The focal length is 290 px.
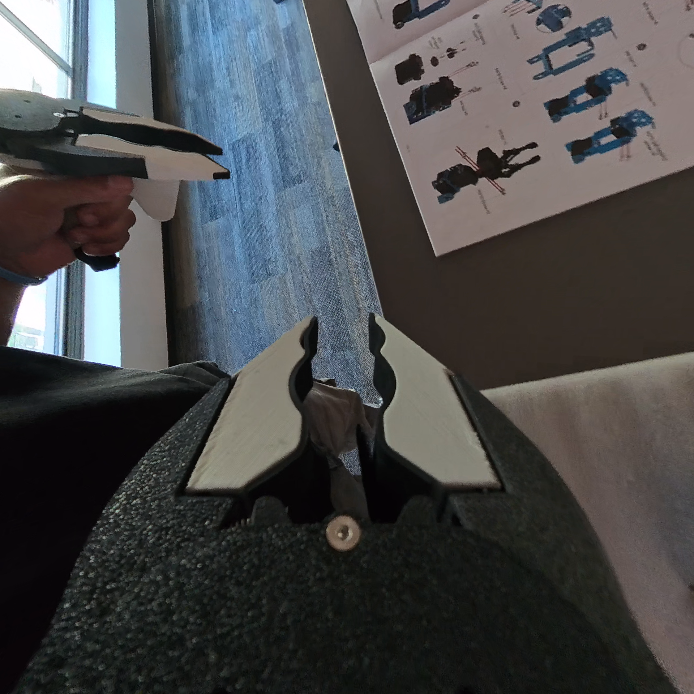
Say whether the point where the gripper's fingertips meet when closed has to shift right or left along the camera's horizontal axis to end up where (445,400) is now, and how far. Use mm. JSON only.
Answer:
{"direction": "right", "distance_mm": 29}

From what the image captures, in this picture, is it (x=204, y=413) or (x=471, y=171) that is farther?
(x=471, y=171)

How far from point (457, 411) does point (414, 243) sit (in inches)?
7.36

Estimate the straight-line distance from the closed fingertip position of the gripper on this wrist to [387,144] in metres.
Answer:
0.20

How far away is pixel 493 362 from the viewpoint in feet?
0.66

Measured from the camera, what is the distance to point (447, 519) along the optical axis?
63 millimetres

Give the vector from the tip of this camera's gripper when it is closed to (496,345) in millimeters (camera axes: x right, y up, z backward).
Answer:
(105, -14, -52)

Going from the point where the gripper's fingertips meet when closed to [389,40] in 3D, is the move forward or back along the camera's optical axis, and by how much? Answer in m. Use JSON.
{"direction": "forward", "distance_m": 0.120}

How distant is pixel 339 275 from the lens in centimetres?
146.3

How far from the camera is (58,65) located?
173.8 cm

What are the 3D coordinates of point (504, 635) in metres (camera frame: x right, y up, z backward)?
(0.022, -0.040, -0.041)

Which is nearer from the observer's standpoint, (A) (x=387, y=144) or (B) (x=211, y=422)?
(B) (x=211, y=422)

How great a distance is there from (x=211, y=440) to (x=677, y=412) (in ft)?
0.79

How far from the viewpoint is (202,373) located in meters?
0.36

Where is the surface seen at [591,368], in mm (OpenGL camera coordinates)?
(155, -14, -185)

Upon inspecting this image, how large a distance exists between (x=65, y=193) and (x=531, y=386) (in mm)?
363

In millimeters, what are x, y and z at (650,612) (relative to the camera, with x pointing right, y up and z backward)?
(160, -140, -154)

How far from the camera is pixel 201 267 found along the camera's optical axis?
5.666ft

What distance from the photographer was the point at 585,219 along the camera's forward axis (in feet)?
0.66

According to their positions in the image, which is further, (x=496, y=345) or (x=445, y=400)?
(x=496, y=345)

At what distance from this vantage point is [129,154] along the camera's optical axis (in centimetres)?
21.2

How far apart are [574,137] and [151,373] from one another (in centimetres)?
41.2

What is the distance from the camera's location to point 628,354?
0.593ft

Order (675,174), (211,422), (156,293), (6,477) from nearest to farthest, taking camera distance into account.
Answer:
(211,422)
(6,477)
(675,174)
(156,293)

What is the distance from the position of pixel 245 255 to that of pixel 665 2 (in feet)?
5.49

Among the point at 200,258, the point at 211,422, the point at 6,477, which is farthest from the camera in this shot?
the point at 200,258

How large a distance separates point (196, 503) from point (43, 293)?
2.03 meters
